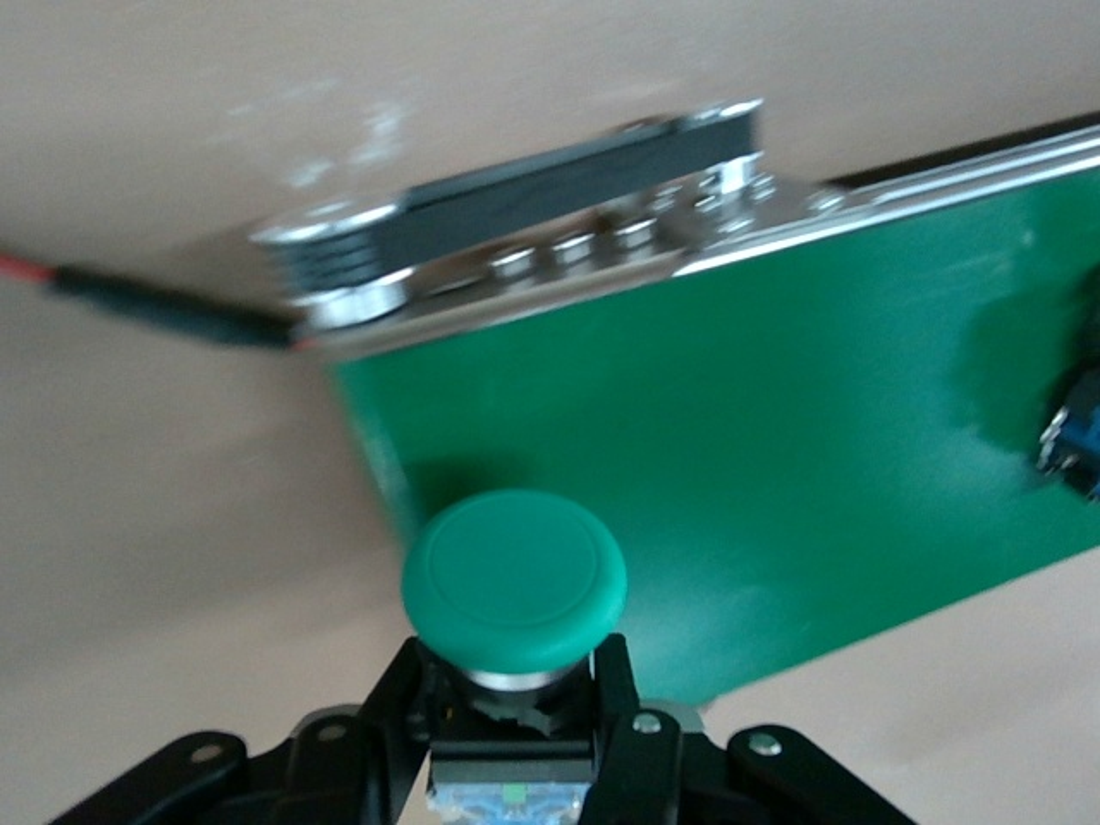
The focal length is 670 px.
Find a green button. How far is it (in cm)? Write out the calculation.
Location: (513, 585)
Edges: (403, 581), (624, 581)
Apparent size = 624 - 403 = 221 px
Actual size ≈ 4.0 cm
Depth = focal length * actual size / apparent size = 670 * 4.0 / 221 = 12.1 cm
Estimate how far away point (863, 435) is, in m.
0.190
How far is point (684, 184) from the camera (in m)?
0.174
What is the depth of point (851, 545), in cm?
20.8
